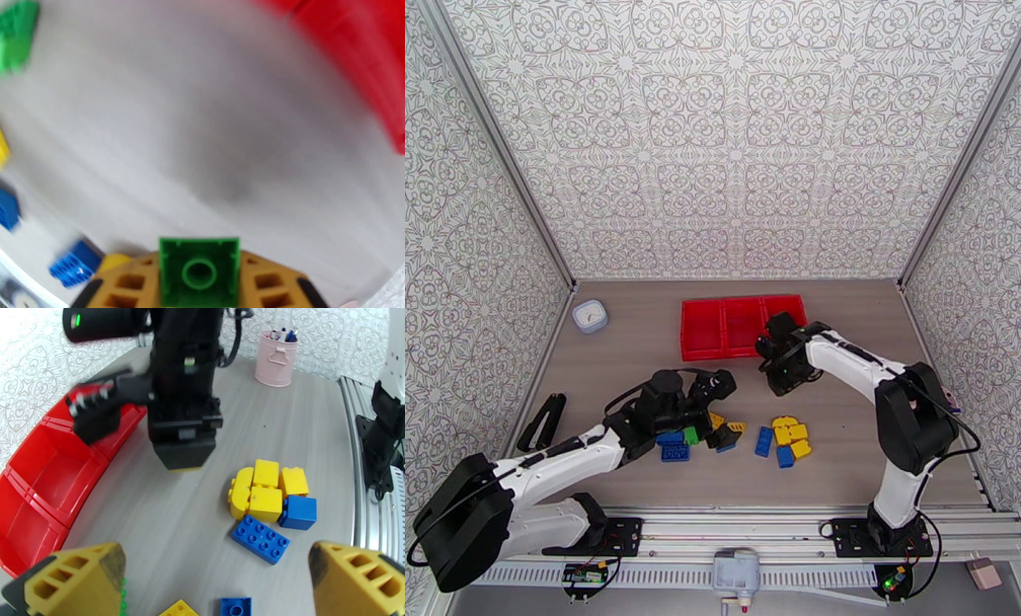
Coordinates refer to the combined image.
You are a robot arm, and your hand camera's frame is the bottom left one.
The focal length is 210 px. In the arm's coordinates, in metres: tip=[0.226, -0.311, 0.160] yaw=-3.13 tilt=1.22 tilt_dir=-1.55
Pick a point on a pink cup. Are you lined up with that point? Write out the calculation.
Pink cup: pixel (276, 359)
Going straight down, the gripper lands at: (216, 590)
Gap right in the image ≈ 0.138 m
Gap up in the image ≈ 0.402 m
Image right, in the arm's axes = (cos(yaw), sin(yaw)) = (cos(-3.13), sin(-3.13)) = (-1.000, -0.012)
Image up, in the arm's axes = (-sin(yaw), cos(yaw)) = (0.012, -1.000)
Move = gap right · image right + gap up · image up = 0.138 · (-1.000, -0.012) + 0.402 · (0.012, -1.000) = (-0.133, -0.404) m
Goal = tip + move = (0.226, -0.311) + (-0.133, -0.404) = (0.093, -0.715) m
Length of the move = √((-0.133)² + (-0.404)²) = 0.425 m
Lined up (within 0.02 m)? 0.425 ≥ 0.02, so no
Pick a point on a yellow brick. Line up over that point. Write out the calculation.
Yellow brick: pixel (179, 610)
Going straight down, the gripper lands at: (216, 590)
Gap right in the image ≈ -0.039 m
Gap up in the image ≈ -0.027 m
Image right, in the arm's axes = (cos(yaw), sin(yaw)) = (cos(-3.13), sin(-3.13)) = (-1.000, -0.012)
Image up, in the arm's axes = (-sin(yaw), cos(yaw)) = (0.012, -1.000)
Move = gap right · image right + gap up · image up = -0.039 · (-1.000, -0.012) + (-0.027) · (0.012, -1.000) = (0.039, 0.027) m
Goal = tip + move = (0.226, -0.311) + (0.039, 0.027) = (0.265, -0.284) m
Length of the move = √(0.039² + 0.027²) = 0.047 m
Lined up to begin with (within 0.02 m)? 0.047 ≥ 0.02, so no
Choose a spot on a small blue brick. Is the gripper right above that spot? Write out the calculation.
Small blue brick: pixel (235, 607)
Going straight down, the gripper lands at: (216, 590)
Gap right in the image ≈ 0.020 m
Gap up in the image ≈ -0.023 m
Image right, in the arm's axes = (cos(yaw), sin(yaw)) = (cos(-3.13), sin(-3.13)) = (-1.000, -0.012)
Image up, in the arm's axes = (-sin(yaw), cos(yaw)) = (0.012, -1.000)
Move = gap right · image right + gap up · image up = 0.020 · (-1.000, -0.012) + (-0.023) · (0.012, -1.000) = (-0.020, 0.023) m
Goal = tip + move = (0.226, -0.311) + (-0.020, 0.023) = (0.206, -0.288) m
Length of the move = √((-0.020)² + 0.023²) = 0.030 m
Lined up (within 0.02 m)? 0.030 ≥ 0.02, so no
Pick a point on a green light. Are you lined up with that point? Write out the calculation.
Green light: pixel (77, 319)
Going straight down, the gripper lands at: (216, 590)
Gap right in the image ≈ -0.096 m
Gap up in the image ≈ 0.112 m
Image right, in the arm's axes = (cos(yaw), sin(yaw)) = (cos(-3.13), sin(-3.13)) = (-1.000, -0.012)
Image up, in the arm's axes = (-sin(yaw), cos(yaw)) = (0.012, -1.000)
Move = gap right · image right + gap up · image up = -0.096 · (-1.000, -0.012) + 0.112 · (0.012, -1.000) = (0.097, -0.111) m
Goal = tip + move = (0.226, -0.311) + (0.097, -0.111) = (0.323, -0.422) m
Length of the move = √(0.097² + (-0.111)²) = 0.147 m
Lined up (within 0.02 m)? 0.147 ≥ 0.02, so no
